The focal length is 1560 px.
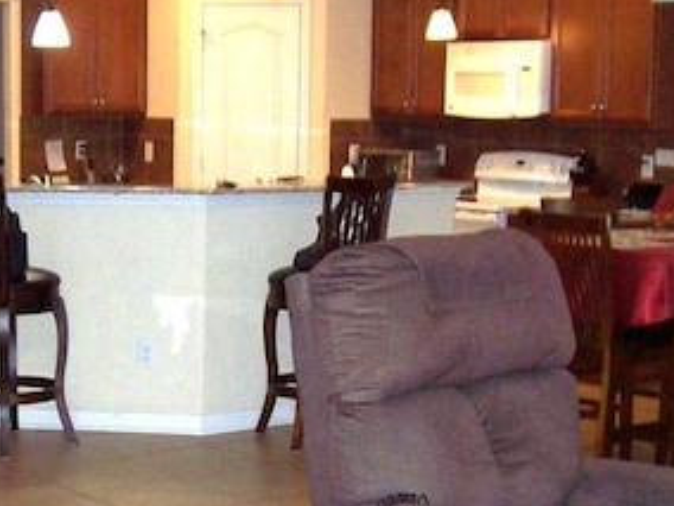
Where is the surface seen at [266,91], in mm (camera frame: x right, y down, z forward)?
(-426, -976, 9518)

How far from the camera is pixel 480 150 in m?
9.49

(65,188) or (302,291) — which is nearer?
(302,291)

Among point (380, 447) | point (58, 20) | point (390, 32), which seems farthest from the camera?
point (390, 32)

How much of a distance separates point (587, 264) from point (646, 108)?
2.35 metres

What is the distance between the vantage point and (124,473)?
6.03 meters

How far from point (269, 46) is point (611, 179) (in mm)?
2195

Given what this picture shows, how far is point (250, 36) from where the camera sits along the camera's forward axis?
940 centimetres

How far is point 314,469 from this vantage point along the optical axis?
3.51m

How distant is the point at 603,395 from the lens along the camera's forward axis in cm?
620

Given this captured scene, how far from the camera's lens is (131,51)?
975 centimetres

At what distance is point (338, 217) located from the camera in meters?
6.45

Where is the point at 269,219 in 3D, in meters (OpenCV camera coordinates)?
(-0.30, -0.15, 6.87)

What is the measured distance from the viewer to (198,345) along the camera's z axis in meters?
6.75

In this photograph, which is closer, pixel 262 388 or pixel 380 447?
pixel 380 447

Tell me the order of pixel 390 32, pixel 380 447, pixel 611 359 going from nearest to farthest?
pixel 380 447
pixel 611 359
pixel 390 32

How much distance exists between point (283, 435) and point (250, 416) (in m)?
0.22

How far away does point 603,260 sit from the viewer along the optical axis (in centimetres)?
605

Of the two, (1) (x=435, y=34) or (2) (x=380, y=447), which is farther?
(1) (x=435, y=34)

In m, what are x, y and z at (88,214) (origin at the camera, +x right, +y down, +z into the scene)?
(-1.07, -0.17, 6.71)

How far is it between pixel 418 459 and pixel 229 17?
6.27 meters

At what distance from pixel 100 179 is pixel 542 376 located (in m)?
6.33

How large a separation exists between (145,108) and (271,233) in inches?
126
